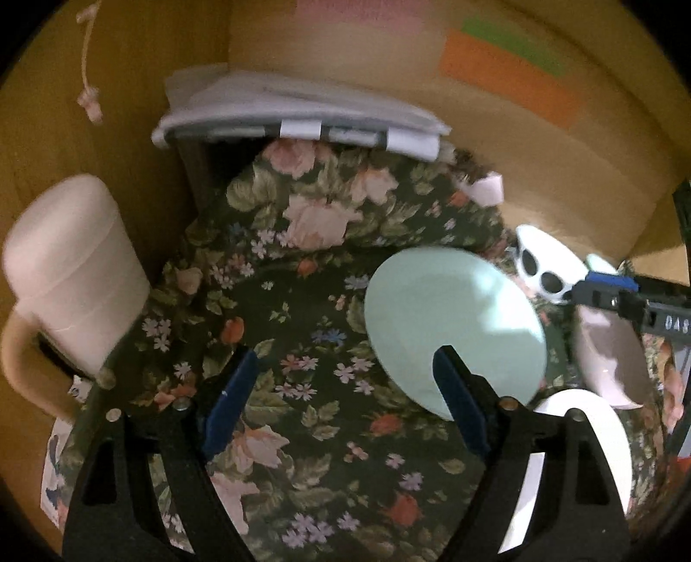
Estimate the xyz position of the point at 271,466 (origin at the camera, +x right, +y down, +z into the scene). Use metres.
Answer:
(-0.044, 0.112, 0.125)

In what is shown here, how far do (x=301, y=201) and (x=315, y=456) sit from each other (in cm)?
17.7

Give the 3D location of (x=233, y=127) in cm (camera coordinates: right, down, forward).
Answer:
(-7.3, -9.8, 14.2)

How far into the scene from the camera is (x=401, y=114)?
17.0 cm

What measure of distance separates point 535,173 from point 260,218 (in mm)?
362

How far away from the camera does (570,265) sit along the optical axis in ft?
0.967

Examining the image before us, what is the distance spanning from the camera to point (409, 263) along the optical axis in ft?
0.832

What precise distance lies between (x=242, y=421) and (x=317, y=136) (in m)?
0.188

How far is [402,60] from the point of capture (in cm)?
22.1

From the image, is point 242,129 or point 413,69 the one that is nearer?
point 242,129

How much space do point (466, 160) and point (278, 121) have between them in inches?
8.33

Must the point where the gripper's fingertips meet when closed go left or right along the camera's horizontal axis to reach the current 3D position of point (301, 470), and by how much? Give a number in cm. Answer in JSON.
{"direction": "left", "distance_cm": 2.6}

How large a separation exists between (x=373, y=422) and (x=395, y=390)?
0.030 metres

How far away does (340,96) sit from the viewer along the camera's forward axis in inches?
7.09

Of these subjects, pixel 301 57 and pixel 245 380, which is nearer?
pixel 245 380

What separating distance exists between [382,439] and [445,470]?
5.1cm

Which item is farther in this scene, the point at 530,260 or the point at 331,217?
the point at 530,260

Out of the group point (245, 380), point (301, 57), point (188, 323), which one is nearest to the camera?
point (245, 380)

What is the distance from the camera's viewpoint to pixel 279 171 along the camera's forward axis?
0.579 ft

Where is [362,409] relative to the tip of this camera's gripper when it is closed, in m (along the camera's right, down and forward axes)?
(0.012, 0.053, 0.032)

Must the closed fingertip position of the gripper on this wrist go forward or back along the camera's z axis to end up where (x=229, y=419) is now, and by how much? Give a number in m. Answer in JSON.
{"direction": "back", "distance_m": 0.057}

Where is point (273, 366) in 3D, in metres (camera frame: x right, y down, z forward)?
(-0.051, 0.062, 0.175)

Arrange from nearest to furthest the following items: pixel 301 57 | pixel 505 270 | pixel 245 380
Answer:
1. pixel 245 380
2. pixel 301 57
3. pixel 505 270

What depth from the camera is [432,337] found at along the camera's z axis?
212 mm

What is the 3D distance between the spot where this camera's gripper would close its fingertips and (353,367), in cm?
6.2

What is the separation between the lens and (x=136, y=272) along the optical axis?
12.1 centimetres

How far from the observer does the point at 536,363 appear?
0.188 meters
